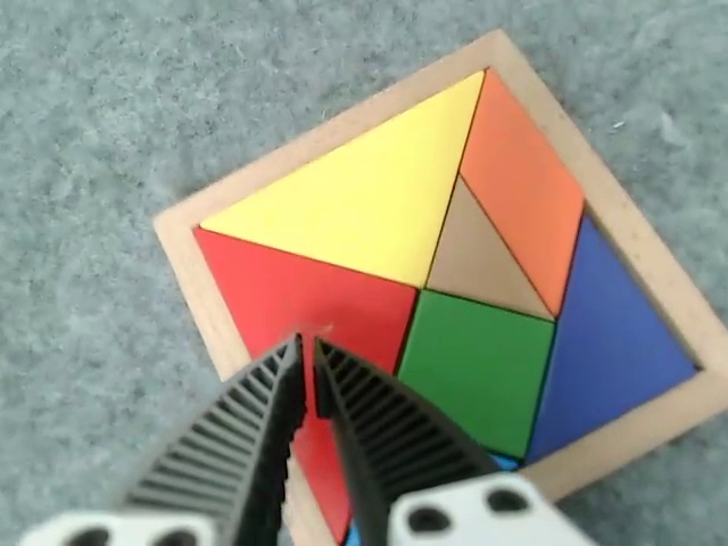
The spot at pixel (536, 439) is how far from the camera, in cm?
approx. 13.2 centimeters
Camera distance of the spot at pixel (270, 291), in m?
approx. 0.149 meters
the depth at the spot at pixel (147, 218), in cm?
approx. 16.7 centimeters
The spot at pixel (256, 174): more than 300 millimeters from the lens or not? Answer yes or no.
no
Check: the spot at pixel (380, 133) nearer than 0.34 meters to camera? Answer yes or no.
yes
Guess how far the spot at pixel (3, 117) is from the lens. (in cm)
approx. 18.5 centimeters
